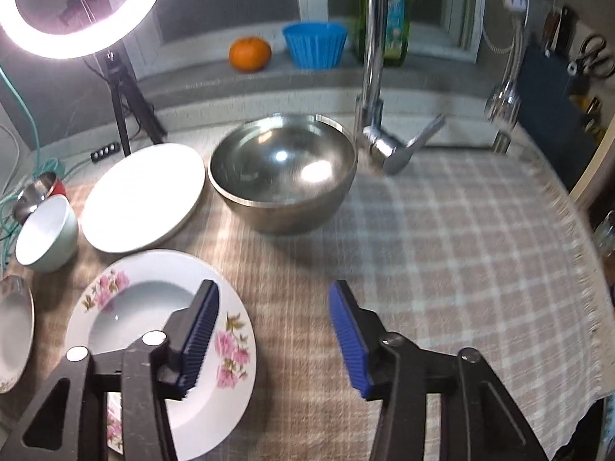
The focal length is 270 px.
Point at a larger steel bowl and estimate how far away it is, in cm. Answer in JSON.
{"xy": [283, 170], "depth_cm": 30.0}
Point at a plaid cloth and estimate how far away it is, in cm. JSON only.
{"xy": [467, 248], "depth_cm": 24.4}
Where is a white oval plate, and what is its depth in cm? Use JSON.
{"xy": [147, 194], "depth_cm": 35.0}
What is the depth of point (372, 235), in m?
0.270
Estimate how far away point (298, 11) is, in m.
0.431
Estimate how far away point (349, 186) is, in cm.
23.7
